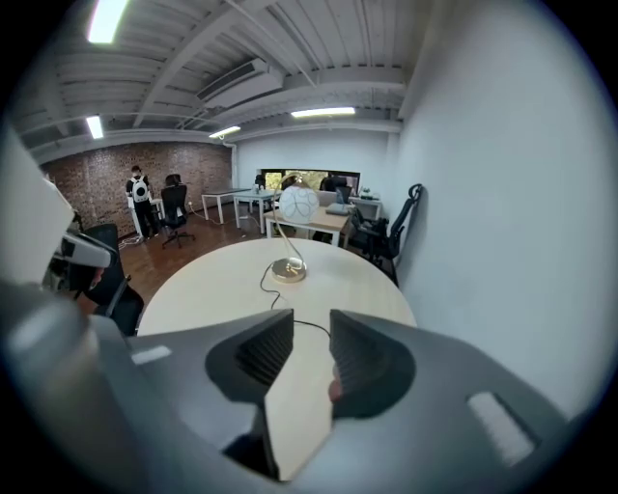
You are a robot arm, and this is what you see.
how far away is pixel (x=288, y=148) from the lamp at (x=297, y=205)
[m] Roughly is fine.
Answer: Straight line: 4.50 m.
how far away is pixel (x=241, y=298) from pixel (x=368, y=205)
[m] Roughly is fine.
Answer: Straight line: 3.19 m.
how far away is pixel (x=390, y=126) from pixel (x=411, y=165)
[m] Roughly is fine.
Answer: Straight line: 1.50 m.
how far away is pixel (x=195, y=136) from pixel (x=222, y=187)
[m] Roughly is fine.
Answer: Straight line: 2.19 m.
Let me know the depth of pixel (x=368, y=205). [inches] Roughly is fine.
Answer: Approximately 121 in.
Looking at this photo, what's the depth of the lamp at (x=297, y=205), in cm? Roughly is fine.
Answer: 41 cm or so.
